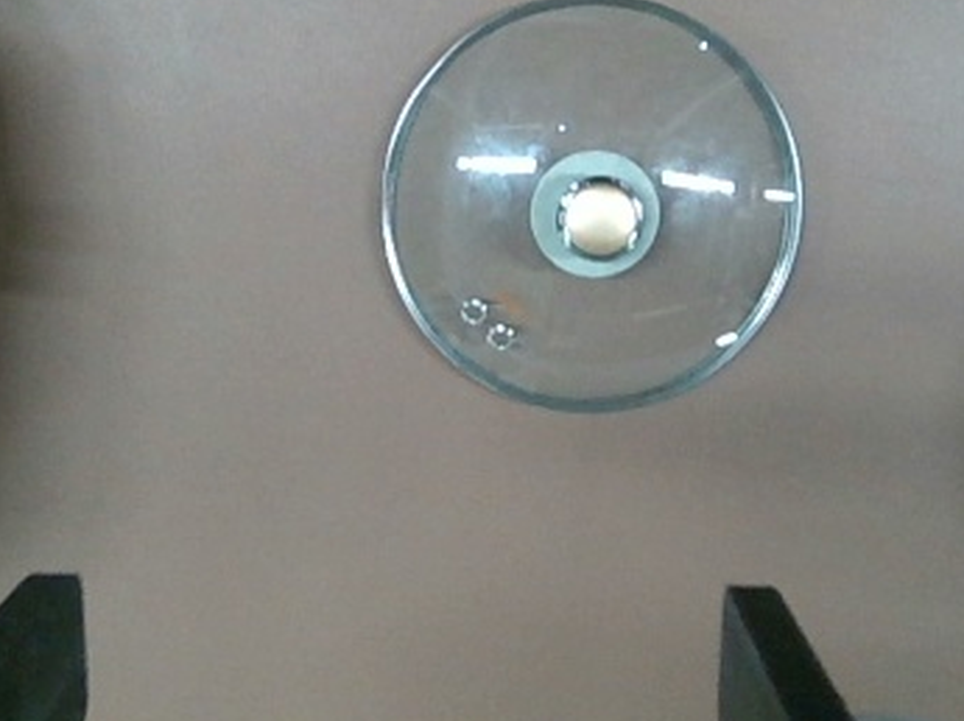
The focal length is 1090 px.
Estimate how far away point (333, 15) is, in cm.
61.9
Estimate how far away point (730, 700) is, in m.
0.155
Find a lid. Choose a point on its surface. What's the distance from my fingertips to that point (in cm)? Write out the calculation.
Where the fingertips would meet: at (404, 645), depth ≈ 16.4 cm
Lid: at (590, 202), depth ≈ 57.6 cm
Forward = object depth − fingertip depth = 57.6 − 16.4 = 41.2 cm
Right of the fingertips ≈ 7.3 cm
Down from the fingertips ≈ -8.0 cm
Straight-line distance = √(forward² + right² + down²) = √(41.2² + 7.3² + (-8.0)²) = 42.6 cm
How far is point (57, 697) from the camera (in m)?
0.144
